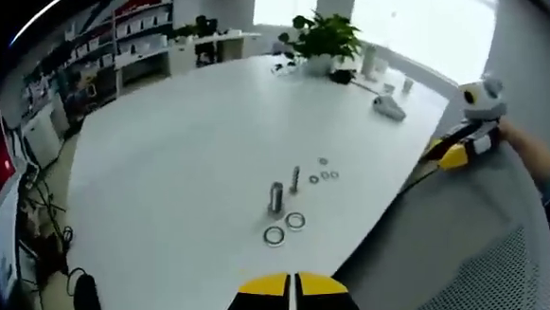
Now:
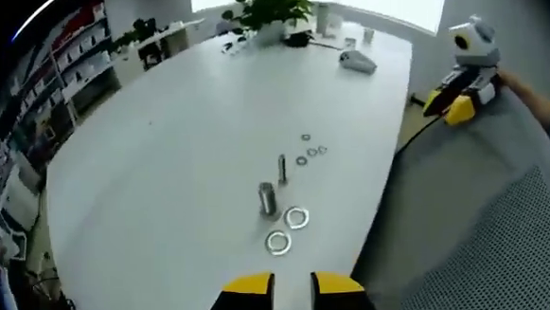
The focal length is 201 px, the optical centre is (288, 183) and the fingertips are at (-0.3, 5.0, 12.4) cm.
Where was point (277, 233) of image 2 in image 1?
[276, 229]
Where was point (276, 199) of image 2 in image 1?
[283, 202]
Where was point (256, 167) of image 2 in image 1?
[274, 173]
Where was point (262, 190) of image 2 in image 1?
[274, 188]
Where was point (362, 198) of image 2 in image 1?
[356, 221]
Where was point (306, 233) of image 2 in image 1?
[300, 236]
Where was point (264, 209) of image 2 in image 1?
[271, 206]
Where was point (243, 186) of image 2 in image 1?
[257, 185]
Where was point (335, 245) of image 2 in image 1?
[322, 252]
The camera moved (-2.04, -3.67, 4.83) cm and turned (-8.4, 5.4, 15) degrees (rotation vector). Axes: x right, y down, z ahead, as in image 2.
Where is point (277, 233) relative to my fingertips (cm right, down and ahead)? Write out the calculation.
In image 1: (276, 229)
Lens distortion: small
With the camera's turn undone = (276, 229) rotated by (8.4, -5.4, -15) degrees = (266, 203)
Disparity in y = 203 − 233 = -30 px
Pixels from centre = 203 − 183 = 20 px
Depth = (focal length × move down − pixels from centre × move ahead) ÷ disparity = (201 × (-3.67) − 20 × 4.83) ÷ (-30) = (-737.67 − 96.6) ÷ (-30) = -834.27 ÷ (-30) = 27.8 cm
Right of the camera ≈ -1.5 cm
Down from the camera ≈ 7.1 cm
From the fingertips = (right, down, depth) − fingertips = (-1.5, 7.1, 27.8) − (-0.3, 5.0, 12.4) = (-1.2, 2.1, 15.4) cm
Between the fingers? no
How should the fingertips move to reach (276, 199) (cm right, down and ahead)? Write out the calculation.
In image 1: (283, 202)
Lens distortion: small
With the camera's turn undone = (283, 202) rotated by (8.4, -5.4, -15) degrees = (265, 176)
Disparity in y = 176 − 199 = -23 px
Pixels from centre = 176 − 183 = -7 px
Depth = (focal length × move down − pixels from centre × move ahead) ÷ disparity = (201 × (-3.67) − (-7) × 4.83) ÷ (-23) = (-737.67 − (-33.81)) ÷ (-23) = -703.86 ÷ (-23) = 30.6 cm
Right of the camera = (x − centre x) × depth ÷ focal length = (276 − 288) × 30.6 ÷ 201 = -1.8 cm
Down from the camera = (y − centre y) × depth ÷ focal length = (199 − 183) × 30.6 ÷ 201 = 2.4 cm
From the fingertips = (right, down, depth) − fingertips = (-1.8, 2.4, 30.6) − (-0.3, 5.0, 12.4) = (-1.5, -2.6, 18.2) cm
Between the fingers? no
